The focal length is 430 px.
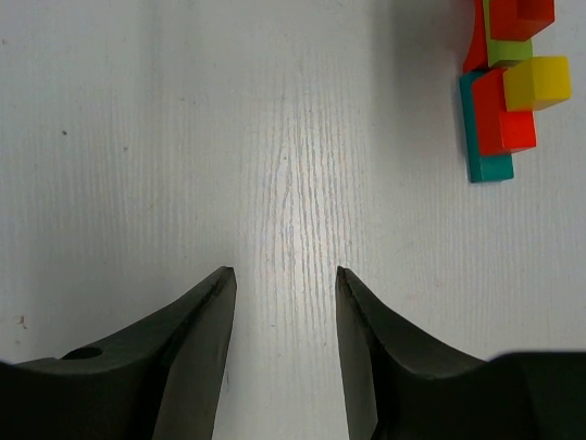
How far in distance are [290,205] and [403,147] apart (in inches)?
3.44

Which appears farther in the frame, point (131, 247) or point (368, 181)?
point (368, 181)

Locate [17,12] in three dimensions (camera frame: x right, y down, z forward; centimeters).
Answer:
(-15.8, -11.9, 24.8)

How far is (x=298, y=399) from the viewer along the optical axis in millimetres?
262

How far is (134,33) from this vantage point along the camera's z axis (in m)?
0.26

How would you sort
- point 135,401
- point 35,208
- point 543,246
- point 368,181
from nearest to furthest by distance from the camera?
1. point 135,401
2. point 35,208
3. point 368,181
4. point 543,246

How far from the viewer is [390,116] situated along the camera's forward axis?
11.24 inches

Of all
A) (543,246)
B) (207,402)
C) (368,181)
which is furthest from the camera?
(543,246)

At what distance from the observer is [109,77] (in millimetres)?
255

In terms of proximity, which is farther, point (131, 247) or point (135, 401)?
point (131, 247)

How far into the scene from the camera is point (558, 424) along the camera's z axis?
0.03 m

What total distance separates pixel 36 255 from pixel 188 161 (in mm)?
101

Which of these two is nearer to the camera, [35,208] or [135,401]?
[135,401]

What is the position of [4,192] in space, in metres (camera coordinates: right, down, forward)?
(-0.162, -0.015, 0.241)

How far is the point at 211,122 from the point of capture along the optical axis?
10.39 inches

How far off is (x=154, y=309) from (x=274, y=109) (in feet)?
0.47

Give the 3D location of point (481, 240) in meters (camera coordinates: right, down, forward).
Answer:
(0.131, 0.014, 0.292)

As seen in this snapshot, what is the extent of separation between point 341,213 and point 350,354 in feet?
0.57

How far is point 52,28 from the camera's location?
251 mm

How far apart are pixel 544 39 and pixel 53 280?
0.37 meters

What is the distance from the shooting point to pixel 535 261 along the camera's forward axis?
0.978 ft

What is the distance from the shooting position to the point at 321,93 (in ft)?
0.91
